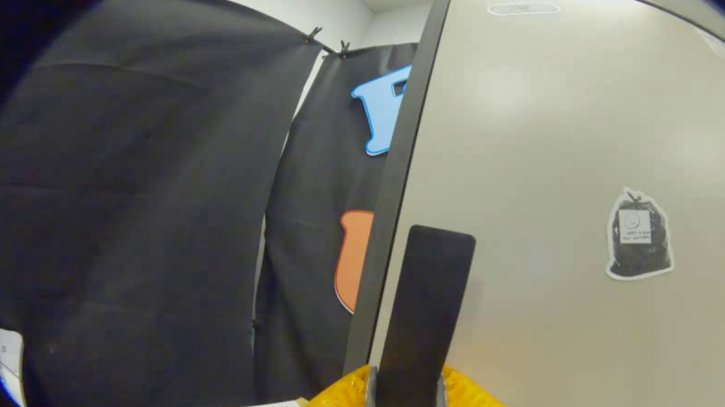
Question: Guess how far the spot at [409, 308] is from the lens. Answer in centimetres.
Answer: I'd estimate 11.3 centimetres.

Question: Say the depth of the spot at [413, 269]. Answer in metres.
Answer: That's 0.116 metres.

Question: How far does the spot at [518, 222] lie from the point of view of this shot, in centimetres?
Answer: It's 13.6 centimetres away.

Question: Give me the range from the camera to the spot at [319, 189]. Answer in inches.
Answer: Depth: 29.6 inches.

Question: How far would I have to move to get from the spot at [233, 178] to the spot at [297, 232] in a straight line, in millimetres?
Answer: The distance is about 226 millimetres.

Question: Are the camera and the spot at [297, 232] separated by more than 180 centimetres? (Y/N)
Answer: N

